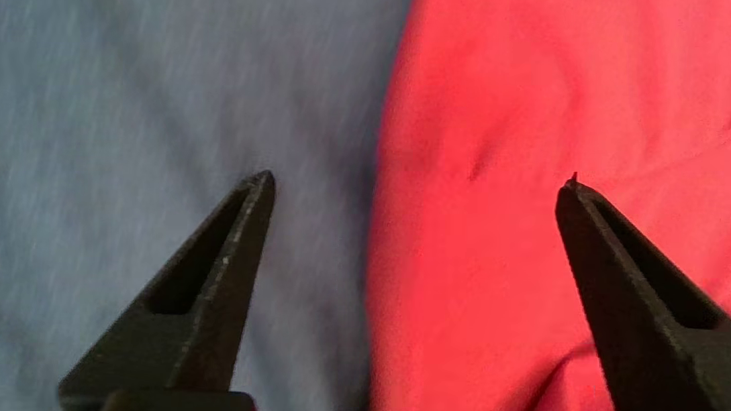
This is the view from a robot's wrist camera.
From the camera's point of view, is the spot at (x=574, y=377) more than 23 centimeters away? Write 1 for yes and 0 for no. 0
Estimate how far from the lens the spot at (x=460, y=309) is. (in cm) About 16.0 centimeters.
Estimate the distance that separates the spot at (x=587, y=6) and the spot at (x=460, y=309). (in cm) About 12.0 centimeters.
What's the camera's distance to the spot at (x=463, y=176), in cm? About 15.5 centimeters.
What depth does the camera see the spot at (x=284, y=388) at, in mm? About 144 millimeters.
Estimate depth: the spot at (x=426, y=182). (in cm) About 15.1 centimeters.
